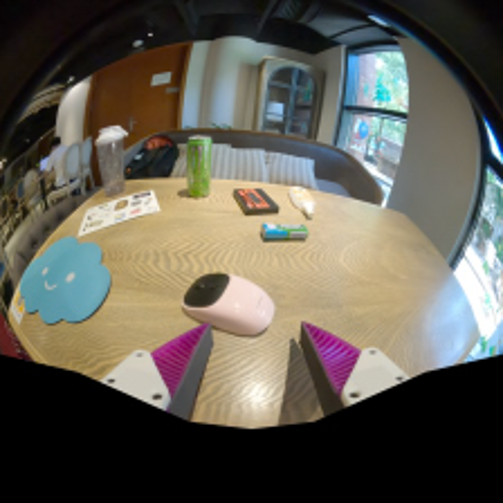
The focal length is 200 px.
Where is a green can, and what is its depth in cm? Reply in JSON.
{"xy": [198, 147], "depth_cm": 38.3}
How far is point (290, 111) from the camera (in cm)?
196.6
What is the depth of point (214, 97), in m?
2.016
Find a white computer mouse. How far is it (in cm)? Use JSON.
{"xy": [234, 304], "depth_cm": 20.1}
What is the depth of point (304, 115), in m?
2.246
